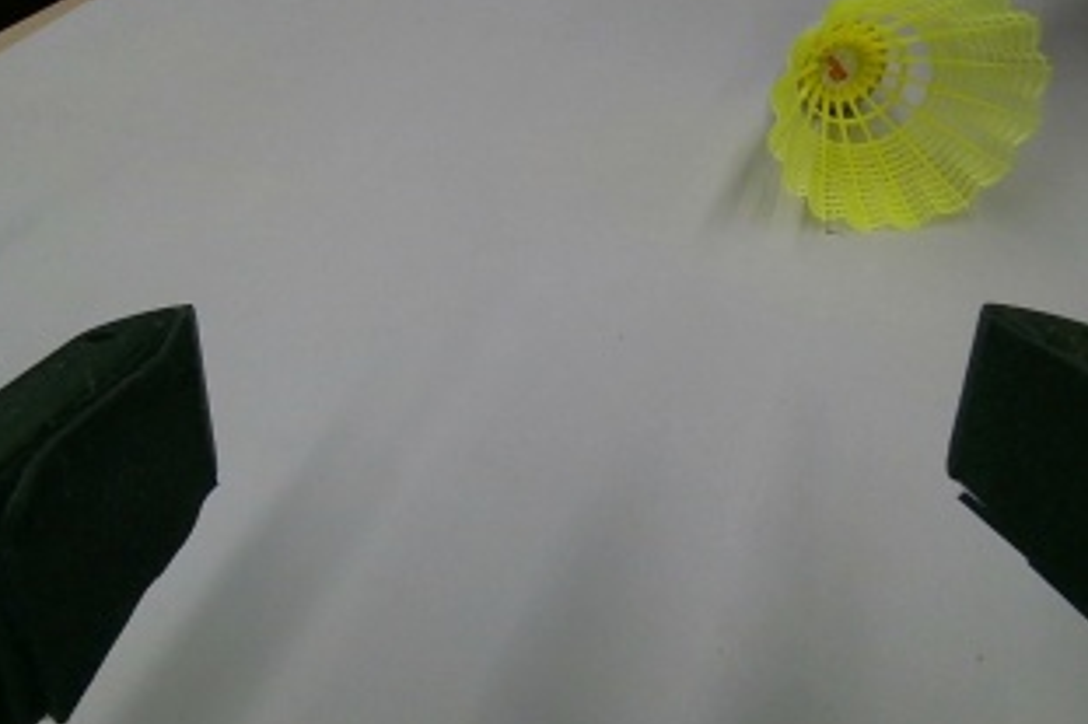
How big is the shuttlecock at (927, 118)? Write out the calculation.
Physical span ≈ 6.2 cm
Endpoints: (823, 15), (992, 183)
Span in the image = √((992 - 823)² + (183 - 15)²) = 238 px
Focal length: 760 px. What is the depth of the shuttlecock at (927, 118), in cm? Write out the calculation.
Depth = focal length × physical span / span in the image = 760 × 6.2 / 238 = 19.8 cm
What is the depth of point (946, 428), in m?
0.159
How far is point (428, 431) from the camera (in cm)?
17.3
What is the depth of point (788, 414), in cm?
16.6
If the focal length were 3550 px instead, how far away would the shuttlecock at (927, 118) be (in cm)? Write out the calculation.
Depth = focal length × physical span / span in the image = 3550 × 6.2 / 238 = 92.5 cm
